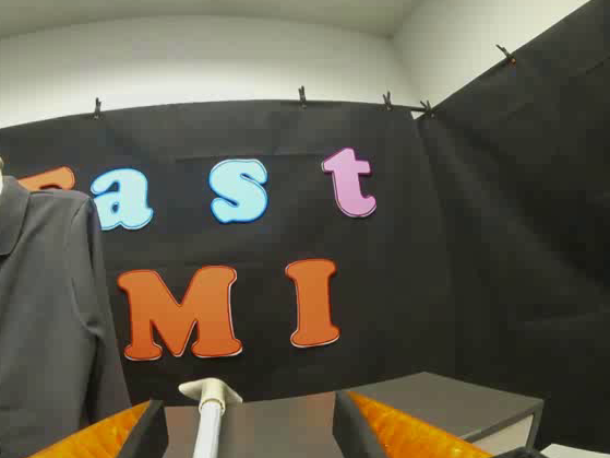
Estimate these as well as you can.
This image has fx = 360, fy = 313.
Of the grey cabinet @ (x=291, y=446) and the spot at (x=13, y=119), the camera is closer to the grey cabinet @ (x=291, y=446).
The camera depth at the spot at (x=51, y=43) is 161.8 cm.
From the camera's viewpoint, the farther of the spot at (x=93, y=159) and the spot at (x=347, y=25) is the spot at (x=347, y=25).
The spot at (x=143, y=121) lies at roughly 122.5 cm from the camera.
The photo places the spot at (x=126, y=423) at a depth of 10.3 cm.
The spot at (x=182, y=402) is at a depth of 98.4 cm.
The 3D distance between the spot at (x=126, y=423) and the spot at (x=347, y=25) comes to 286.7 cm.
